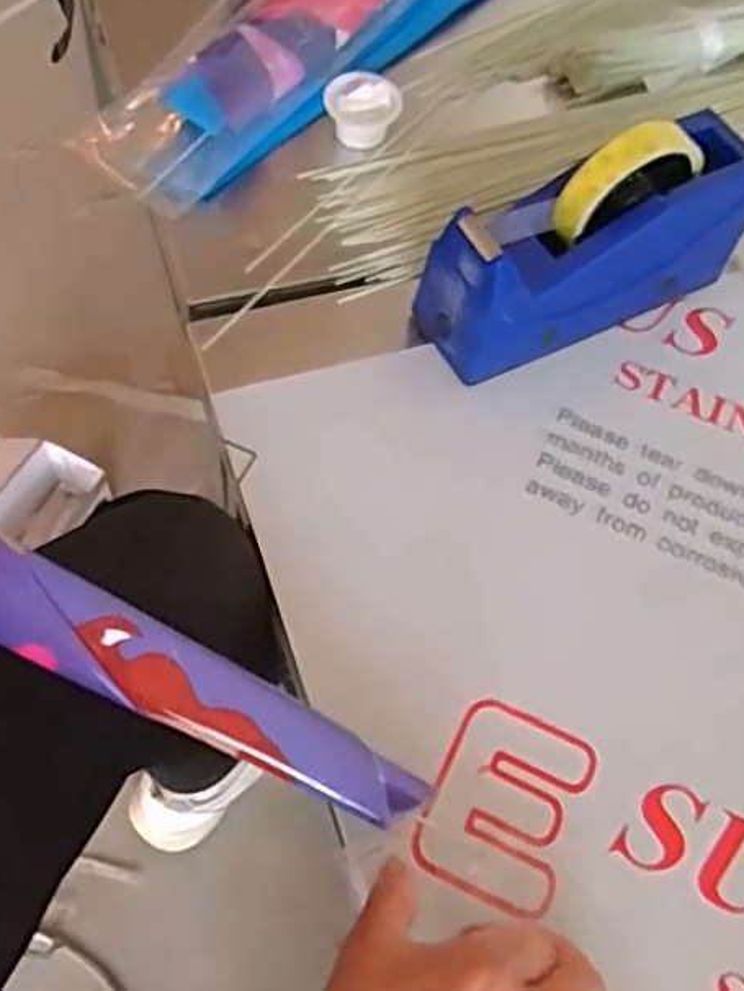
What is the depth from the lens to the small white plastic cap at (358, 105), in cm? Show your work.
Edges: (323, 105), (403, 105)
Physical span across the line of sight ≈ 5.7 cm
Span in pixels = 403 − 323 = 80 px
Focal length ≈ 920 px
Depth = focal length × physical span / span in pixels = 920 × 5.7 / 80 = 65.5 cm
